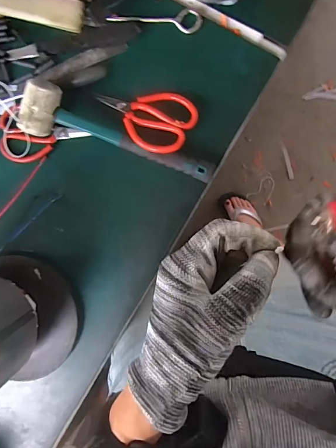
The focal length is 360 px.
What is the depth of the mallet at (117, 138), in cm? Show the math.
Opposite edges: (18, 112), (213, 167)
True size across the view ≈ 28.7 cm
Size in pixels = √((213 − 18)² + (167 − 112)²) = 203 px
Depth = focal length × true size / size in pixels = 360 × 28.7 / 203 = 50.9 cm
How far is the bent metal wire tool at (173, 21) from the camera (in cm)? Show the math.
Opposite edges: (107, 16), (198, 30)
True size across the view ≈ 13.2 cm
Size in pixels = √((198 − 107)² + (30 − 16)²) = 92 px
Depth = focal length × true size / size in pixels = 360 × 13.2 / 92 = 51.7 cm
